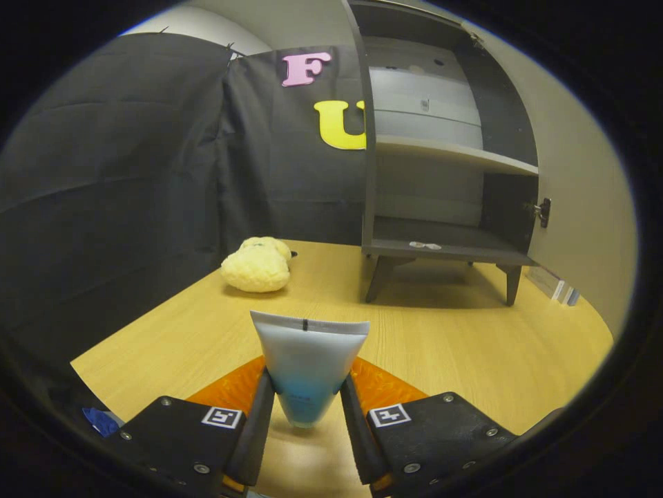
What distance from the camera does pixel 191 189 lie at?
75.4 centimetres

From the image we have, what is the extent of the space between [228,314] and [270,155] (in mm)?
796

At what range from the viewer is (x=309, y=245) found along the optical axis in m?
0.804

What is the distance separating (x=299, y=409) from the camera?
10.7 centimetres

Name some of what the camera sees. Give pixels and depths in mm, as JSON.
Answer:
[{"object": "grey cabinet", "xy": [449, 152], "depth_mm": 319}, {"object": "yellow plush toy", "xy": [257, 267], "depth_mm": 405}, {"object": "white-and-blue tube", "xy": [307, 363], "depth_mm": 90}, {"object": "wooden table", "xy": [449, 346], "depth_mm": 272}]

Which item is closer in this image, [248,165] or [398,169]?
[398,169]

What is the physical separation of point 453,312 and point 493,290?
19.2cm

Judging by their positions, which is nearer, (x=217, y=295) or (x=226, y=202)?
(x=217, y=295)

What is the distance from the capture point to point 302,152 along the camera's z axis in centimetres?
87.4

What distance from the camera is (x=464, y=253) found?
337mm

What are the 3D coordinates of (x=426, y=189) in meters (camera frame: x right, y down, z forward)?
(0.258, -0.184, 0.554)

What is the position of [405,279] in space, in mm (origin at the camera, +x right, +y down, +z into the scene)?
(176, 82, 516)

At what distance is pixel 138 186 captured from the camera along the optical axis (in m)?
0.539

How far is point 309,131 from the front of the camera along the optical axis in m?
0.860

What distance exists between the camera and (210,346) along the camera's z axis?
258mm

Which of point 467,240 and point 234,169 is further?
point 234,169

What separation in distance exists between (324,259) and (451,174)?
458 mm

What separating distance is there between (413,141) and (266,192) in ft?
2.360
